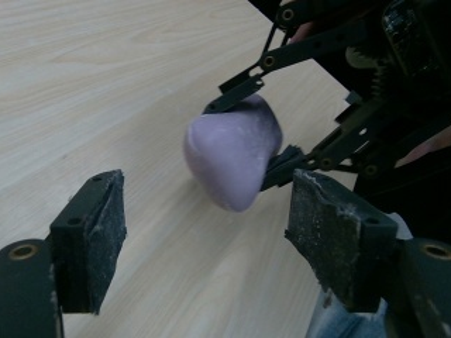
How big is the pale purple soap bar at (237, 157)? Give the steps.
Real size ≈ 4.7 cm
Endpoints: (220, 114), (254, 197)
Size in pixels = sqrt((254 - 220)^2 + (197 - 114)^2) = 90 px
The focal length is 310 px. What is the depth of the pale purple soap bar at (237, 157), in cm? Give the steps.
Distance from the camera = focal length * real size / size in pixels = 310 * 4.7 / 90 = 16.2 cm
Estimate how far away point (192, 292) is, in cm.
18.1
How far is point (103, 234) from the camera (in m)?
0.08
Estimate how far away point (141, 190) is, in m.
0.20
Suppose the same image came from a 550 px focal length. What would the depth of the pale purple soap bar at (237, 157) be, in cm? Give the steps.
Distance from the camera = focal length * real size / size in pixels = 550 * 4.7 / 90 = 28.7 cm
